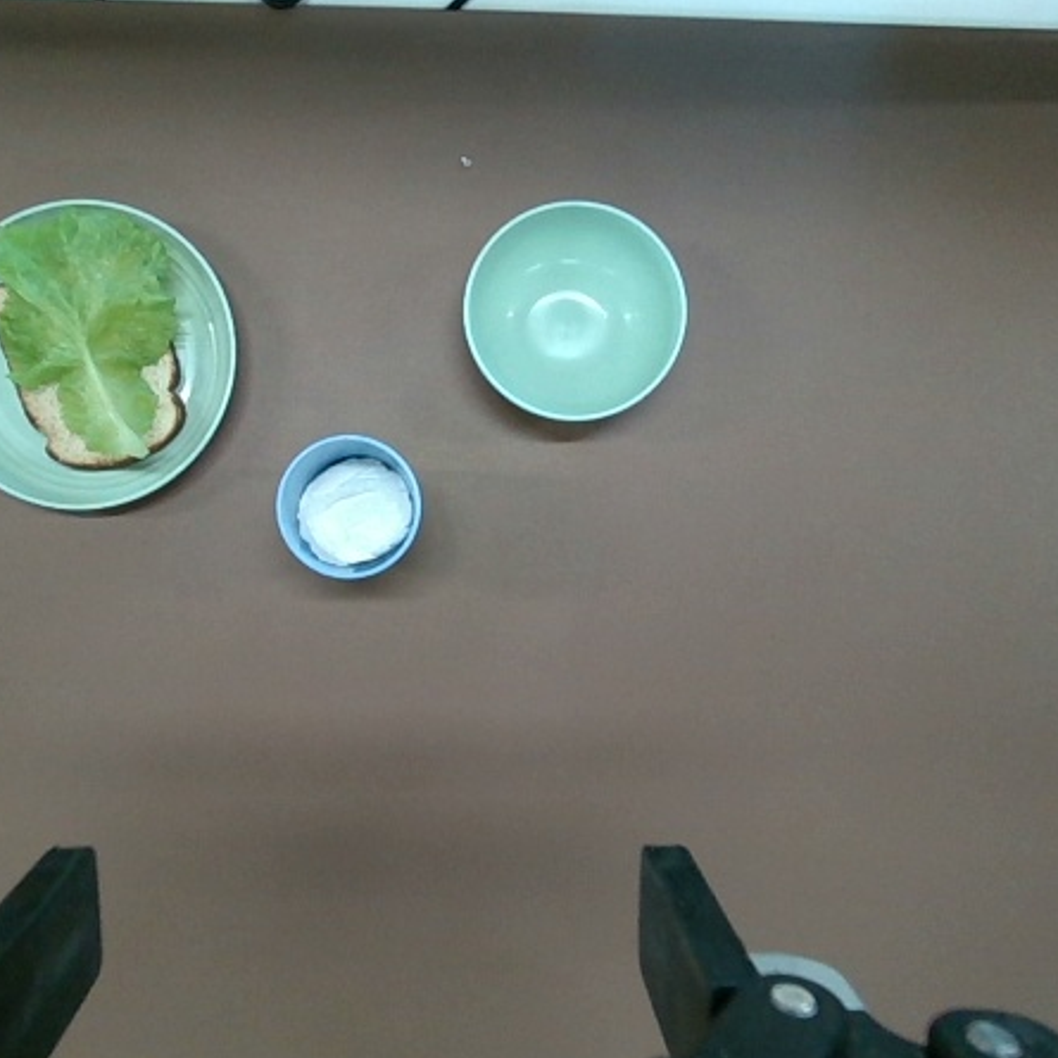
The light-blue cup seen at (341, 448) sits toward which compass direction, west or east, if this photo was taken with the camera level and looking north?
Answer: West
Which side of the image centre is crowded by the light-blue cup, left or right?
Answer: Left
